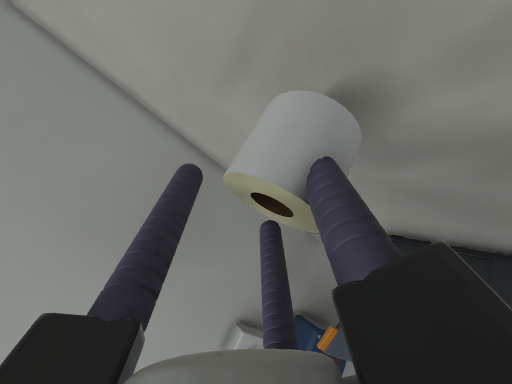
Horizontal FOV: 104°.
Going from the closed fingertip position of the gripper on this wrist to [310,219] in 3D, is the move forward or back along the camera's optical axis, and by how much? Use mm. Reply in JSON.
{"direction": "back", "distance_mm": 47}

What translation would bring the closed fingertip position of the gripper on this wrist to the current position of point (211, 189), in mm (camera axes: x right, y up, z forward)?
(-88, -2, 260)

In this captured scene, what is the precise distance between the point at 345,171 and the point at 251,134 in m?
0.049

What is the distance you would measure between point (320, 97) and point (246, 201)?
6.9 centimetres

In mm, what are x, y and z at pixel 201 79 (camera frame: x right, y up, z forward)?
(-55, 113, 202)

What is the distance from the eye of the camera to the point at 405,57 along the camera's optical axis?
0.105m

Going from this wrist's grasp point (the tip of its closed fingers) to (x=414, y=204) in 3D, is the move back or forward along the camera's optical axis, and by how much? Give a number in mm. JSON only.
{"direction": "forward", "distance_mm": 68}

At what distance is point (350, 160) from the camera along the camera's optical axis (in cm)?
9.6

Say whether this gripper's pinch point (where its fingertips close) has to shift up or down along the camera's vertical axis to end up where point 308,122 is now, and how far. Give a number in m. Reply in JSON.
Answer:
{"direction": "up", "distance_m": 0.023}

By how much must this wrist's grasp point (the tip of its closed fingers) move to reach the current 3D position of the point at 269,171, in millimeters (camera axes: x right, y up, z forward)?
(7, 1, -61)

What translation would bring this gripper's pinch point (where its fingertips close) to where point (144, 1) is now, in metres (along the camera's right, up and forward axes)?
(-0.085, 0.140, 0.014)

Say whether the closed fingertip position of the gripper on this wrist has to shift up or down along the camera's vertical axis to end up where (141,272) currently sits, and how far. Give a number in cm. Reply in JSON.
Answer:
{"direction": "down", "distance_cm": 3.4}

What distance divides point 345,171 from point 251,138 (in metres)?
0.047

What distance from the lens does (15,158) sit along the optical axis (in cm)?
26.1

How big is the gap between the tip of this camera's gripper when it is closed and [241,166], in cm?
5.4

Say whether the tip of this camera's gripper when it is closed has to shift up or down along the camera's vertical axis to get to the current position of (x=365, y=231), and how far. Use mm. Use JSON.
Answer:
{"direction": "down", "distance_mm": 17}

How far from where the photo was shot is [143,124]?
0.337 meters

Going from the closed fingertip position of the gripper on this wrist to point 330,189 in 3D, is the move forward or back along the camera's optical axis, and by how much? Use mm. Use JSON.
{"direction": "back", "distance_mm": 75}

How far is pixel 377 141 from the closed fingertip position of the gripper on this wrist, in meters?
0.107

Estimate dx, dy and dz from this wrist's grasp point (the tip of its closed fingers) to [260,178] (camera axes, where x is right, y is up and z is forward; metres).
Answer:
(0.003, -0.002, -0.062)
